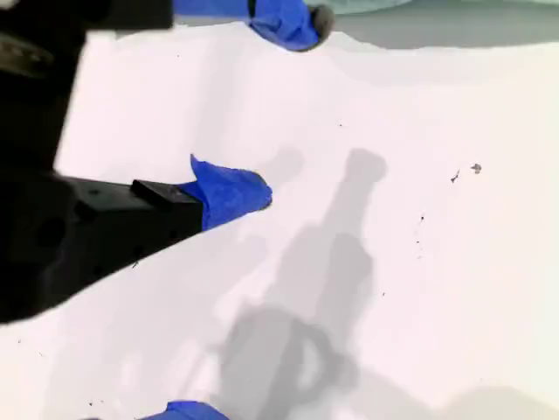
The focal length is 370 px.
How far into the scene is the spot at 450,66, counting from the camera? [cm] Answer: 17.1
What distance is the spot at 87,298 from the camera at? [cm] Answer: 22.5
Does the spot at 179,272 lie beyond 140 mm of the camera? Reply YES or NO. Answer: YES
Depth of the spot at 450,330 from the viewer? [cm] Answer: 13.2
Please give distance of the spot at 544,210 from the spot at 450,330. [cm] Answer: 5.6
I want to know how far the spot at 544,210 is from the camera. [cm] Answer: 13.2
